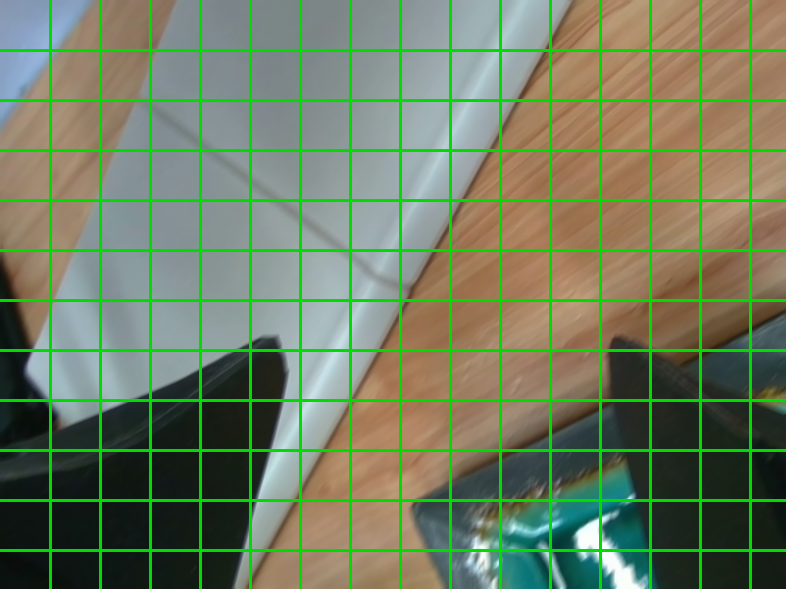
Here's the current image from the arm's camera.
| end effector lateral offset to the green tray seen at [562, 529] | 52 mm to the right. |
